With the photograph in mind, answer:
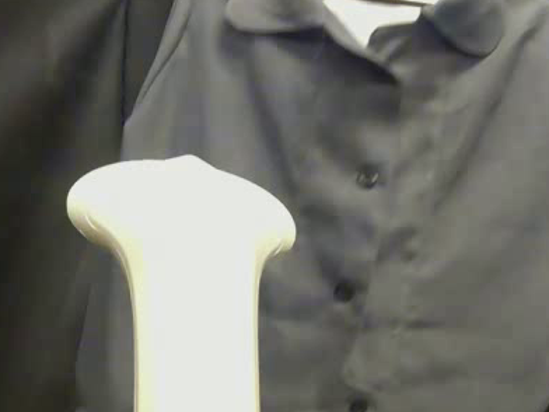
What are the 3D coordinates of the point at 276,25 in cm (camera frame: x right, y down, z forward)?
(0.7, -17.8, 36.8)

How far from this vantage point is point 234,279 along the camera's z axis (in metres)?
0.14

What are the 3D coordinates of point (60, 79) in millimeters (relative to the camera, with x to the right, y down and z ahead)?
(-486, -354, 958)

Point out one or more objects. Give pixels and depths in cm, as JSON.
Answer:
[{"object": "white garment steamer", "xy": [191, 383], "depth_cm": 10.9}, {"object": "dark grey buttoned shirt", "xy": [413, 241], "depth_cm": 33.9}]

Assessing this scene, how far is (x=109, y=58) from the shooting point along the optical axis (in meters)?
1.16

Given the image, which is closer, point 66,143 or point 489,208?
point 489,208

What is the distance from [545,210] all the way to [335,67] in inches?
8.42

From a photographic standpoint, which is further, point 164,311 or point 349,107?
point 349,107

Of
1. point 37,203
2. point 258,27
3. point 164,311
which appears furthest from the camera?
point 37,203

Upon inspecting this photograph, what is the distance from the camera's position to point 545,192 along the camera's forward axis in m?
0.33

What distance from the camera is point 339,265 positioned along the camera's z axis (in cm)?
34.7

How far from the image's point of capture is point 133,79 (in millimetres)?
1213

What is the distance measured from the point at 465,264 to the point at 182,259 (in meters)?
0.27

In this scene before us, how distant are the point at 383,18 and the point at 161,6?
1052mm

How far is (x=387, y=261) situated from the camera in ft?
1.12

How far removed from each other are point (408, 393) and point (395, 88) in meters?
0.28

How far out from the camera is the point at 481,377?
1.041ft

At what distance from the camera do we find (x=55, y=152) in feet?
3.14
